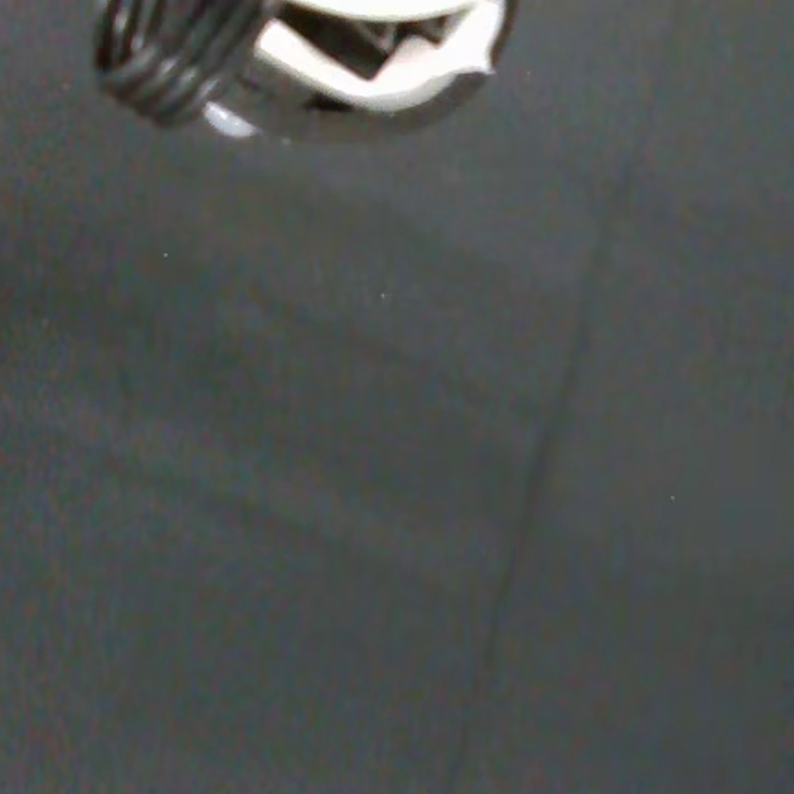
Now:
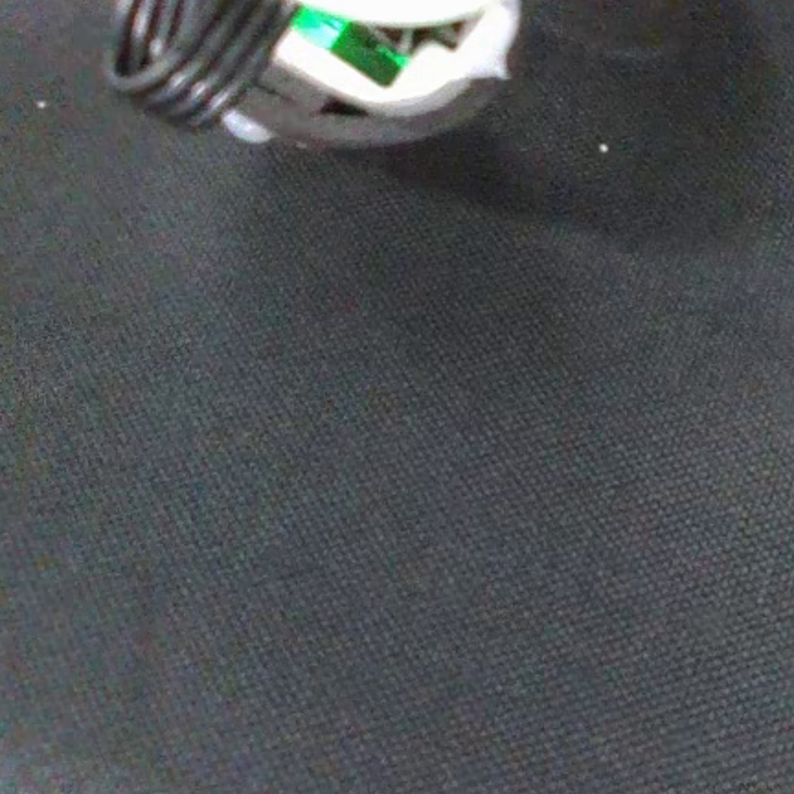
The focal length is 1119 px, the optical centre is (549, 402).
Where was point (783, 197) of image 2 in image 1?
[444, 316]
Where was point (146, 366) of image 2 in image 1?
[217, 364]
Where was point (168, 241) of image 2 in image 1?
[220, 315]
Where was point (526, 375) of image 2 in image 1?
[354, 376]
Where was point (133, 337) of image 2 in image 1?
[211, 352]
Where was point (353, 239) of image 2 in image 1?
[290, 320]
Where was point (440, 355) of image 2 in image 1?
[323, 367]
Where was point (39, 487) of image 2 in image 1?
[184, 406]
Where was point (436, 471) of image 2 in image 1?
[323, 408]
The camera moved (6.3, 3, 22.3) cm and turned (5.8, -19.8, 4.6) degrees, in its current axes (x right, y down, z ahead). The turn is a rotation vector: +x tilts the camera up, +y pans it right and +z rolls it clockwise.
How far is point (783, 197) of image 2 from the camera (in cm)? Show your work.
Same point in image 1: (444, 316)
Lens distortion: small
Without the rotation = (444, 316) rotated by (-5.8, 19.8, -4.6) degrees = (835, 423)
Shift in y = 423 - 197 = 226 px
Pixels from centre = 423 - 402 = 21 px
Depth = (focal length * move down - pixels from centre * move ahead) / shift = (1119 * 3 - 21 * 22.3) / 226 = (3357 - 468.3) / 226 = 2888.7 / 226 = 12.8 cm
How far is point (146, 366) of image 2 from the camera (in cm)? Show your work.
Same point in image 1: (217, 364)
Lens distortion: small
Without the rotation = (217, 364) rotated by (-5.8, 19.8, -4.6) degrees = (615, 488)
Shift in x = 615 - 146 = 469 px
Pixels from centre = 615 - 549 = 66 px
Depth = (focal length * move right - pixels from centre * move ahead) / shift = (1119 * 6.3 - 66 * 22.3) / 469 = (7049.7 - 1471.8) / 469 = 5577.9 / 469 = 11.9 cm
